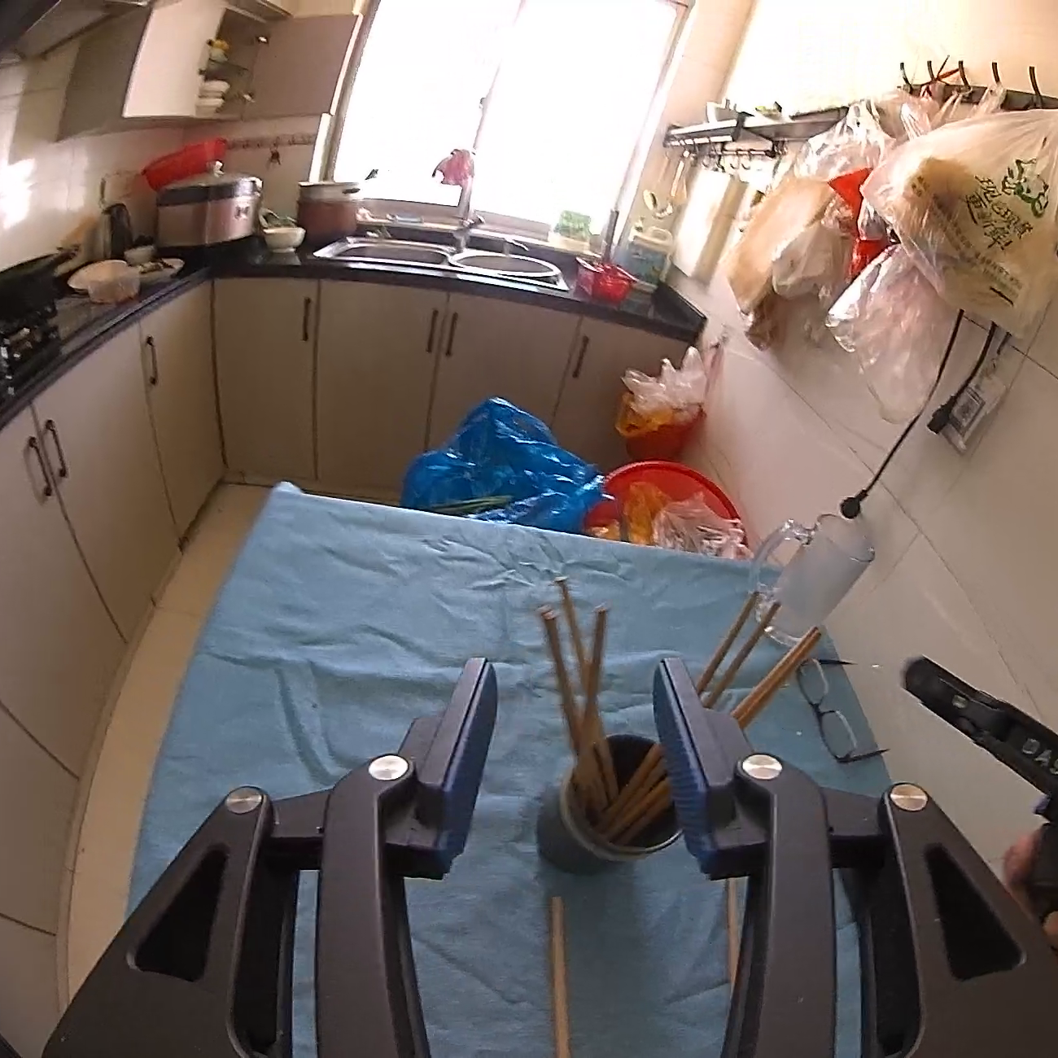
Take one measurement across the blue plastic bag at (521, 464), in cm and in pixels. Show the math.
True size ≈ 29.3 cm
Edges: (431, 450), (603, 477)
Size in the image = √((603 - 431)² + (477 - 450)²) = 174 px
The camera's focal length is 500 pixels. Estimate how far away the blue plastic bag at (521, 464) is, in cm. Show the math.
Distance = focal length × true size / size in the image = 500 × 29.3 / 174 = 84.2 cm
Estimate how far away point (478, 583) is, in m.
0.50
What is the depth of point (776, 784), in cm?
7.1
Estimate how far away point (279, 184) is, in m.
1.18
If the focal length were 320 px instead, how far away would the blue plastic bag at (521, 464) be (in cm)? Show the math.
Distance = focal length × true size / size in the image = 320 × 29.3 / 174 = 53.9 cm
